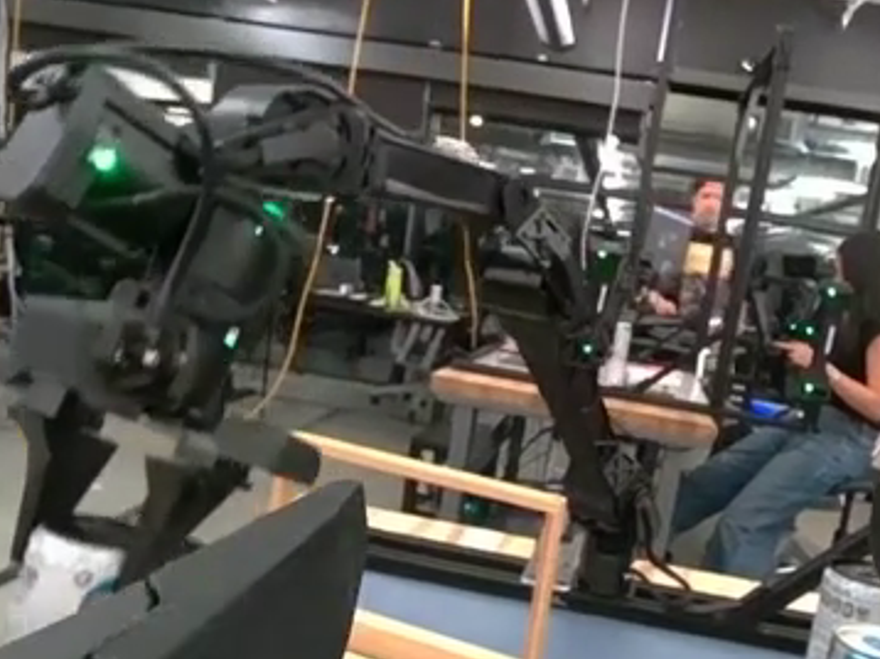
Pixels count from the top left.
Forward gap along the gripper's axis between gripper tips and the slim can near (868, 655), in inches? Tell me briefly.
Answer: Roughly 12 in ahead of the tips.
In end-effector terms, how much left/right and up/down until the tool tip points at the slim can near (868, 655), in inches? Answer in a sentence.
Answer: The move is 7 in to the right and 11 in down.
